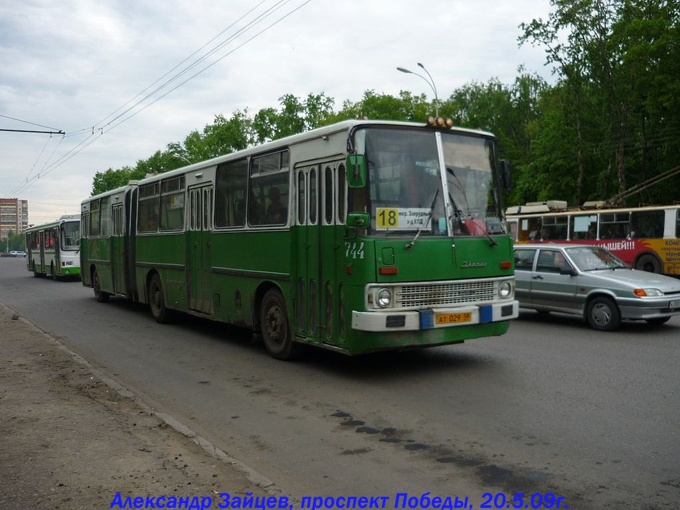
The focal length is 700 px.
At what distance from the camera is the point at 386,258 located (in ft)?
25.5

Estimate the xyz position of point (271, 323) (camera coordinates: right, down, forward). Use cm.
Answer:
(-95, 95, 977)

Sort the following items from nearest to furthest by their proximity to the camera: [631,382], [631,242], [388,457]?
1. [388,457]
2. [631,382]
3. [631,242]

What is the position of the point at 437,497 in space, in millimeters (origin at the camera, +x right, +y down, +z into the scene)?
(632, 1562, 4523)

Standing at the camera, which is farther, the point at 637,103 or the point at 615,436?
the point at 637,103

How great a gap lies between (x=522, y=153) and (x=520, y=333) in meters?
54.0

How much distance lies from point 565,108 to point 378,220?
42773 millimetres

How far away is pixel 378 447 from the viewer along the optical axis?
18.4ft

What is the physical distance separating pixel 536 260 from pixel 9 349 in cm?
956

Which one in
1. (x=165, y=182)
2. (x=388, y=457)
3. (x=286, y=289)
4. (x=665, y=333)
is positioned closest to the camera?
(x=388, y=457)

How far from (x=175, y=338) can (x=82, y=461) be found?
23.5 ft

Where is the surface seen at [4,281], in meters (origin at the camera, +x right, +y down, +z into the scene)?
(-16.02, 1.28, 33.47)

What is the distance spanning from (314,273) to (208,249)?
143 inches

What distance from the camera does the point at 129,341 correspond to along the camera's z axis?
11961 mm

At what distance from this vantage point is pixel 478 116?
65.2m

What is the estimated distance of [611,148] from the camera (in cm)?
4344

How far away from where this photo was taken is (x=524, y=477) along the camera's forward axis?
15.8 ft

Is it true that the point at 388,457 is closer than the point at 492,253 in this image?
Yes

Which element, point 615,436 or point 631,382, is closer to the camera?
point 615,436

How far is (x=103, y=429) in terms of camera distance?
19.8 ft

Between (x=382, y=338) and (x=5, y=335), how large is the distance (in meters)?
7.77

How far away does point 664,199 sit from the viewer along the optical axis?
38.6 meters

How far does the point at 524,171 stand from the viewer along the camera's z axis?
2196 inches
